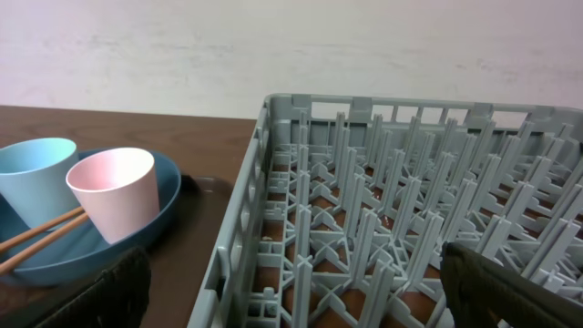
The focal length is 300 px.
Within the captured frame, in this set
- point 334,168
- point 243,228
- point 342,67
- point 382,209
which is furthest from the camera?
point 342,67

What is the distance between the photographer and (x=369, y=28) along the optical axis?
1.668 ft

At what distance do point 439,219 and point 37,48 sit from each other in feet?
2.458

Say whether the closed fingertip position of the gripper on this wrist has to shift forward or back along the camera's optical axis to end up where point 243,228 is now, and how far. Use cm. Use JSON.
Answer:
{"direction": "forward", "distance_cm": 14.6}

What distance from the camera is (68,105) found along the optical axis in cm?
62.9

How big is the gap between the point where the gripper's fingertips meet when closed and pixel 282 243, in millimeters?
222

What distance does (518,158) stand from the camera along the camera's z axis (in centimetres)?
46.4

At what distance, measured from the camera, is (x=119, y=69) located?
0.582m

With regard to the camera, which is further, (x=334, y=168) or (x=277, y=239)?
(x=334, y=168)

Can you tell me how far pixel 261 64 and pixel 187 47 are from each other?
0.143 metres

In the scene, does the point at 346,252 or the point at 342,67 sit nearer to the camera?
the point at 346,252

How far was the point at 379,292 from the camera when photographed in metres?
0.225

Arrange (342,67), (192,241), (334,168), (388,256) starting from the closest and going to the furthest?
(388,256) → (192,241) → (334,168) → (342,67)

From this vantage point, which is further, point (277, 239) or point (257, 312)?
point (277, 239)

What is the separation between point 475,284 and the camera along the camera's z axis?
7.3cm

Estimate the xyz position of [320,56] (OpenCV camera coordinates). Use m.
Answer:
(0.057, -0.193, 0.538)

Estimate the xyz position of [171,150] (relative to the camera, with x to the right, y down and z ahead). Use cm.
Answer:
(-19.6, -2.0, 49.4)

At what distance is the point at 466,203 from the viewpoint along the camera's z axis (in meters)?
0.294

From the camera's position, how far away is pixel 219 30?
53.0 centimetres

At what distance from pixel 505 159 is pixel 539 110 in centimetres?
10.6

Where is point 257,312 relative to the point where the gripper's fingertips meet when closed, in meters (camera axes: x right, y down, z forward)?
(-0.026, 0.090, 0.152)

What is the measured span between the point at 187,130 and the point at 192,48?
15.3 centimetres

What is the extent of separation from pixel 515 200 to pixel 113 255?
39.2cm

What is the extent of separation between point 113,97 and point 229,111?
0.807 feet

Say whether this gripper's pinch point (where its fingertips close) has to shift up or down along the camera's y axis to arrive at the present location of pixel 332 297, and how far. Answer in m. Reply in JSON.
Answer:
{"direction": "down", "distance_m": 0.081}

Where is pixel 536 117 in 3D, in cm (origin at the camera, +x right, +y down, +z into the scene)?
(37.4, -6.9, 44.1)

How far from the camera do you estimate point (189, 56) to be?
55.7 centimetres
